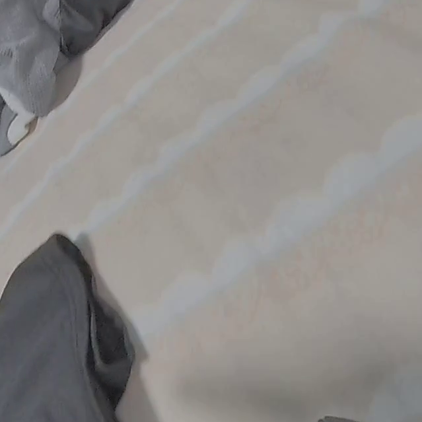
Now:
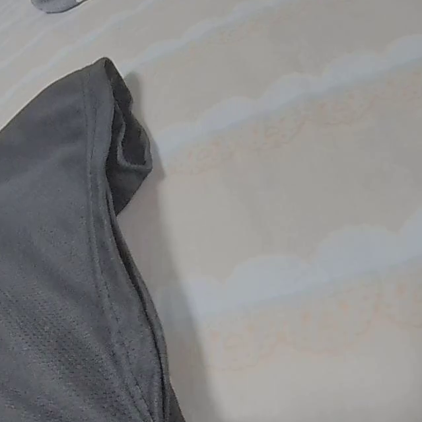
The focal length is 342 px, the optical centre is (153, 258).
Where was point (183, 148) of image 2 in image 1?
[155, 337]
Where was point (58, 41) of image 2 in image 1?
[7, 197]
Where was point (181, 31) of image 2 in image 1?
[119, 185]
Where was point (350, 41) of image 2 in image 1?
[285, 180]
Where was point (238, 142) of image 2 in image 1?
[203, 328]
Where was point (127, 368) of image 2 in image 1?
out of view
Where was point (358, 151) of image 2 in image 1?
[316, 325]
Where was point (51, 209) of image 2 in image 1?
[54, 418]
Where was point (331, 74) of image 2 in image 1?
[275, 230]
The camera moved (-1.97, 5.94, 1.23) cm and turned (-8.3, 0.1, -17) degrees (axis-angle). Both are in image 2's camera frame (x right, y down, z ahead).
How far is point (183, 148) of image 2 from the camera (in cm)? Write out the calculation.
Same point in image 1: (155, 337)
Lens distortion: small
Without the rotation = (155, 337) rotated by (8.3, -0.1, 17) degrees = (139, 284)
Parallax in y = 284 - 148 = 136 px
Pixels from centre = 284 - 258 = 26 px
Depth = (focal length * move down - pixels from centre * move ahead) / parallax = (342 * 5.94 - 26 * 1.23) / 136 = (2031.48 - 31.98) / 136 = 1999.5 / 136 = 14.7 cm
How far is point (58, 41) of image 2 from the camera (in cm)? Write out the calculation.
Same point in image 1: (7, 197)
Lens distortion: too large to triangulate
Depth ≈ 26.7 cm
